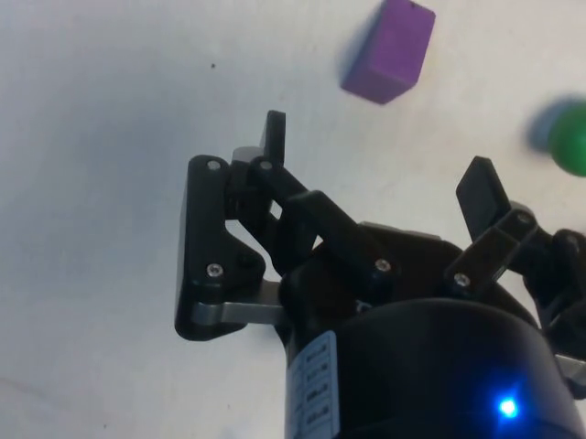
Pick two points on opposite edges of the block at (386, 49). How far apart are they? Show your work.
Physical size ≈ 3.2 cm
Endpoints: (367, 39), (421, 67)
Size in the image = √((421 − 367)² + (67 − 39)²) = 61 px
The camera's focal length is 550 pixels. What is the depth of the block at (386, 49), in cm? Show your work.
Distance = focal length × physical size ÷ size in the image = 550 × 3.2 ÷ 61 = 28.9 cm
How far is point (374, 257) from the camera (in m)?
0.14
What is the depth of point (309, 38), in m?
0.30
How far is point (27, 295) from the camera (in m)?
0.43
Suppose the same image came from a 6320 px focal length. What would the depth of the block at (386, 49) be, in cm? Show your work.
Distance = focal length × physical size ÷ size in the image = 6320 × 3.2 ÷ 61 = 331.5 cm
